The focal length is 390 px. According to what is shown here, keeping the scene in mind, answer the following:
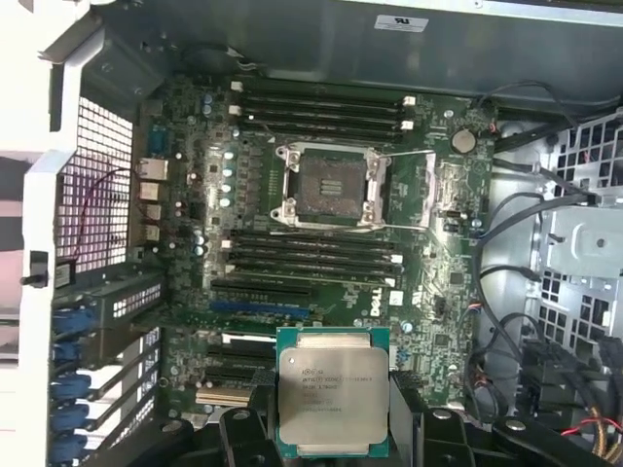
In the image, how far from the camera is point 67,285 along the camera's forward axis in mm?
218

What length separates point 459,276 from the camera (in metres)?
0.355

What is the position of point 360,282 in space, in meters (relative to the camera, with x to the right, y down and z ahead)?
(0.045, 0.041, 0.353)

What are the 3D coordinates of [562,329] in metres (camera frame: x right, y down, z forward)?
(0.217, 0.079, 0.329)

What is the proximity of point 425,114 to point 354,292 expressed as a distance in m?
0.174

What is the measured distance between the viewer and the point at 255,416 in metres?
0.104

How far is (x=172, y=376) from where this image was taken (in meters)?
0.359

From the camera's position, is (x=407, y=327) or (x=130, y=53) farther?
(x=407, y=327)

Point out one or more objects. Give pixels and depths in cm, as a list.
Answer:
- open socket (326,186): 34.8 cm
- small square cpu (331,394): 14.6 cm
- motherboard (428,282): 35.6 cm

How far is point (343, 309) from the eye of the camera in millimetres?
357

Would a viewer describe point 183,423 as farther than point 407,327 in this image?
No

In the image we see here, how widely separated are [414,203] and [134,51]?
0.249 metres

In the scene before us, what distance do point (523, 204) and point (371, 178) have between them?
0.152m

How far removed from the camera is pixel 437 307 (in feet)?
1.171

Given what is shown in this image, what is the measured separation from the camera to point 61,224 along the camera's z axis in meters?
0.216

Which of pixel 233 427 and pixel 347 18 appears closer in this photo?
pixel 233 427

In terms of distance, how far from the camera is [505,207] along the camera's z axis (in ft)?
1.202

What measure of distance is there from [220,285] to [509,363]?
0.288 metres
